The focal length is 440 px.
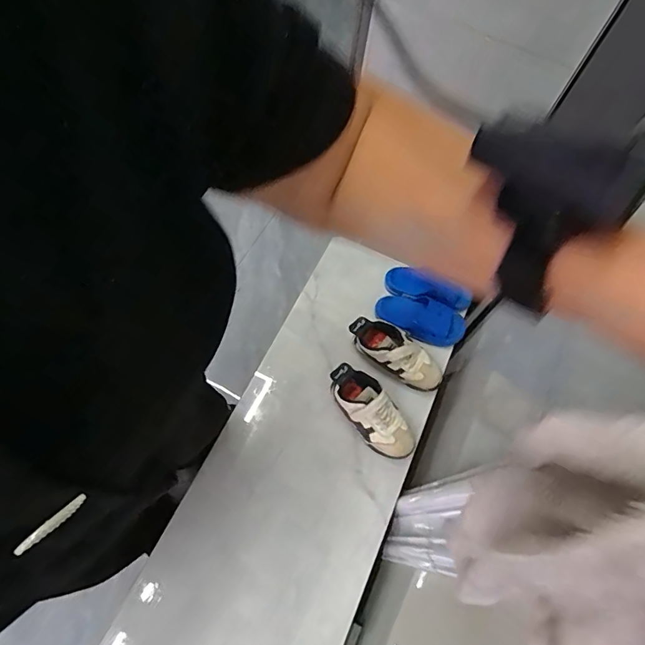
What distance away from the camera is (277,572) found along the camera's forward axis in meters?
0.71

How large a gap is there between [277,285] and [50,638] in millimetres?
1027

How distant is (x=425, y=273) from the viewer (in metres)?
0.89

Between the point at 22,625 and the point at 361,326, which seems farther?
the point at 22,625

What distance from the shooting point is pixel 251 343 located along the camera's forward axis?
1.32 m

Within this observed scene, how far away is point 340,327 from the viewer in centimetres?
87.5

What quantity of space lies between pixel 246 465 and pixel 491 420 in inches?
17.65

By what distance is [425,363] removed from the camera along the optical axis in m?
0.81

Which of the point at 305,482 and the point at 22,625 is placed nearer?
the point at 305,482

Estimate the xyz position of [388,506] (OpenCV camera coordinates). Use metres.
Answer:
(0.112, 0.309, 0.744)

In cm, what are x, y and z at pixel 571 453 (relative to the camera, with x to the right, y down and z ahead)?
(10.2, 5.4, 18.2)

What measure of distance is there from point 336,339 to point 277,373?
132 mm

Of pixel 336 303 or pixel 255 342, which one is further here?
pixel 255 342

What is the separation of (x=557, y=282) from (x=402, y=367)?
1.984 ft

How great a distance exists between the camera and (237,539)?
2.404ft

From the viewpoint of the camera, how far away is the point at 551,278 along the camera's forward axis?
20.1cm

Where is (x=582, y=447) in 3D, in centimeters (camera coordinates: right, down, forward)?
(10.3, 5.0, 17.5)

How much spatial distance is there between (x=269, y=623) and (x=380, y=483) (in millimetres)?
271

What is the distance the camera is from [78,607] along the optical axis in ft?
3.42

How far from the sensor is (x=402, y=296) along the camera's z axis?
892 mm

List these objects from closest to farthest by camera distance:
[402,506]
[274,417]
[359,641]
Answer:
1. [359,641]
2. [402,506]
3. [274,417]

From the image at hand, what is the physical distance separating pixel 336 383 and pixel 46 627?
36.16 inches

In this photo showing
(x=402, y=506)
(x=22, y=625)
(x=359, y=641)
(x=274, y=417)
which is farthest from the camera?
(x=22, y=625)
